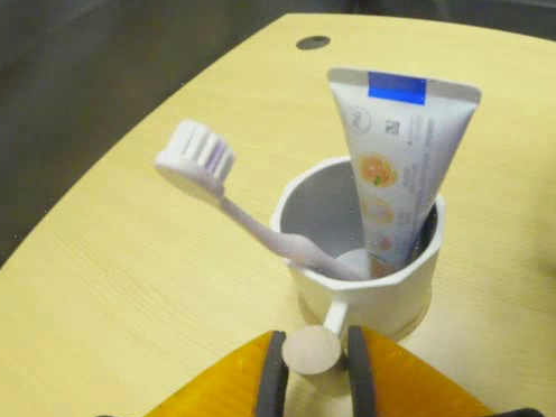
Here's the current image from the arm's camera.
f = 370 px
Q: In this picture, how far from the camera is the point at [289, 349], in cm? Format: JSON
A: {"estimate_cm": 12.7}
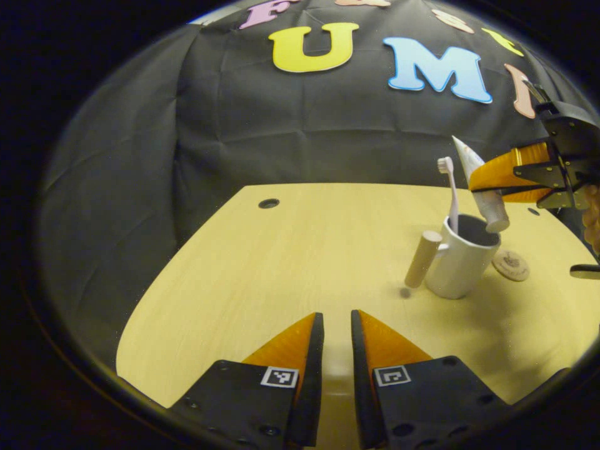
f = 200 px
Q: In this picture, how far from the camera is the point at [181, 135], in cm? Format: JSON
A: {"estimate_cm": 70.6}
